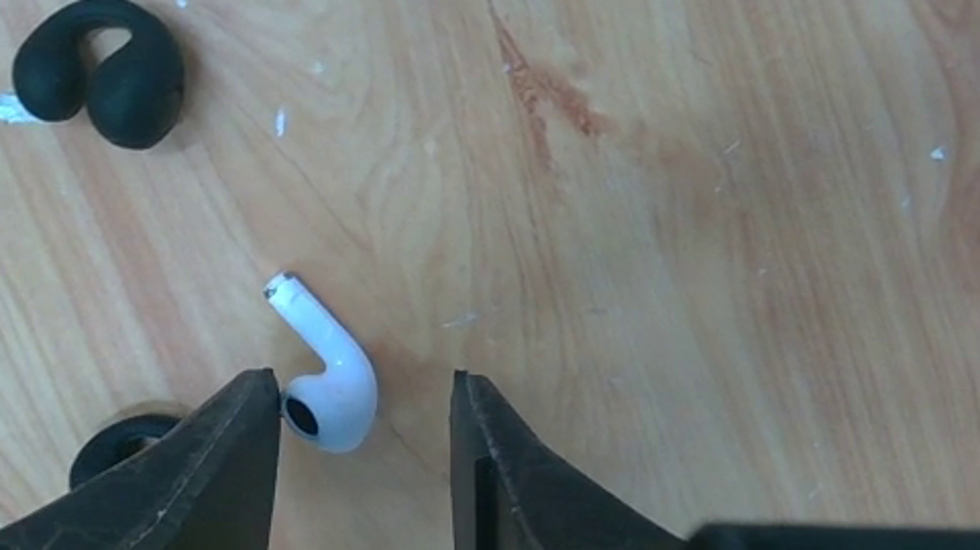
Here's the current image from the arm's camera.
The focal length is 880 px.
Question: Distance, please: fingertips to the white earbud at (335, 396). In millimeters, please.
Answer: 6

